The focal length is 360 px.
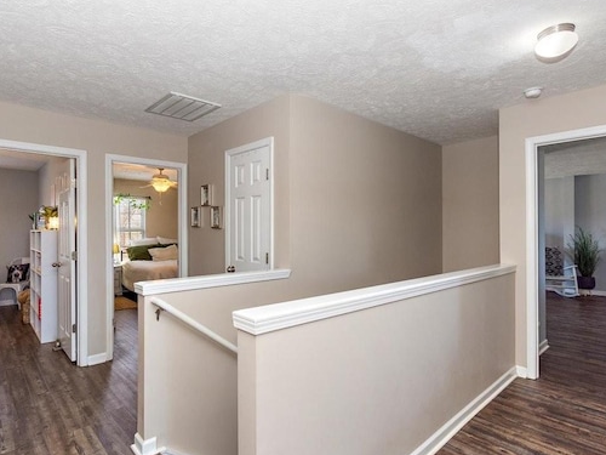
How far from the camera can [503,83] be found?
2.82 meters

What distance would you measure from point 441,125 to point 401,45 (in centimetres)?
196

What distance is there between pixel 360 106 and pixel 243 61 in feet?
4.23

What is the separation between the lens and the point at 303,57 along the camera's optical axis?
7.64 ft

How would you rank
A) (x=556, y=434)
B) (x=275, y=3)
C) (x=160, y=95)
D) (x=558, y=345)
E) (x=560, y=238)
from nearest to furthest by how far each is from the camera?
(x=275, y=3)
(x=556, y=434)
(x=160, y=95)
(x=558, y=345)
(x=560, y=238)

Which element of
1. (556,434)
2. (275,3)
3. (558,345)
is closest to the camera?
(275,3)

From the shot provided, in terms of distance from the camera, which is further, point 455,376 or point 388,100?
point 388,100

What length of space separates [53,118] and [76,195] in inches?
29.1

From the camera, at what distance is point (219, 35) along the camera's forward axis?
2.04 metres

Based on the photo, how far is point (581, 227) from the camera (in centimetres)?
730

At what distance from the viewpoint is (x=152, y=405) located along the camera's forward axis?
7.08 feet

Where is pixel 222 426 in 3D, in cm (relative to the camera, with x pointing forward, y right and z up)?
(254, -58, -141)

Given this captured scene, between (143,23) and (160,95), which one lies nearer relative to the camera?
(143,23)

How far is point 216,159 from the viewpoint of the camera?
375 centimetres

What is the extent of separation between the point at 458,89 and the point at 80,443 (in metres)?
3.65

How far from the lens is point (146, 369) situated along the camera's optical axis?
6.92 ft

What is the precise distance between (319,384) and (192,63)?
6.84ft

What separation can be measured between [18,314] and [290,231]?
5033 millimetres

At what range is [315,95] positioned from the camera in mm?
2975

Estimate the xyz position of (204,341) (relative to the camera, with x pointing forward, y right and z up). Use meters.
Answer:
(2.39, -0.66, -0.76)

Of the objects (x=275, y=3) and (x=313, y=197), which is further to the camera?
(x=313, y=197)

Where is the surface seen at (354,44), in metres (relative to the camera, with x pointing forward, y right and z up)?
(2.18, 0.30, 1.08)

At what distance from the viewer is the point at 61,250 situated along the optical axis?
13.1ft
